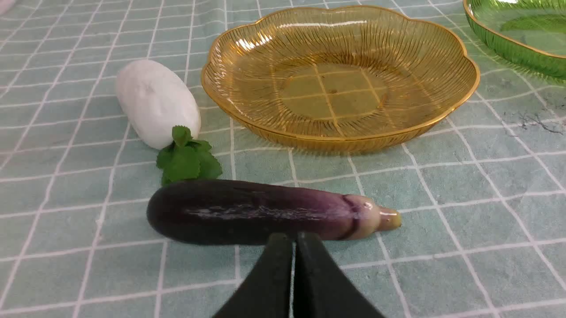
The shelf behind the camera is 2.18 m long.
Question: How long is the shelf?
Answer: The shelf is 2.18 m long.

Question: The spot at pixel [417, 284] — depth? Round it. Answer in a sentence.
Answer: The z-distance from the camera to the spot at pixel [417, 284] is 0.24 metres.

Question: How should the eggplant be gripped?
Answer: Close the gripper gently across its narrow width, near the middle.

Question: Which of the spot at pixel [100, 89] and the spot at pixel [222, 154] is at the front, depth-wise? Answer in a sentence.
Answer: The nearer to the camera, of the spot at pixel [100, 89] and the spot at pixel [222, 154], is the spot at pixel [222, 154].

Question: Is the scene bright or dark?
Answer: Bright

Question: what is distance of the spot at pixel [387, 64] to the camera
Round it. Answer in a sentence.
Answer: Seen from the camera, the spot at pixel [387, 64] lies at a depth of 0.43 metres.

Question: Identify whichever of the point located at [155, 102] and the spot at pixel [114, 23] lies farther from the camera. Answer in a sentence.
Answer: Of the point located at [155, 102] and the spot at pixel [114, 23], the one sitting further away is the spot at pixel [114, 23].

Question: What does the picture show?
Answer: A robot gripper reaches toward a toy-like eggplant on a checked cloth, with an amber dish, a white vegetable with green leaves and part of a green dish nearby.

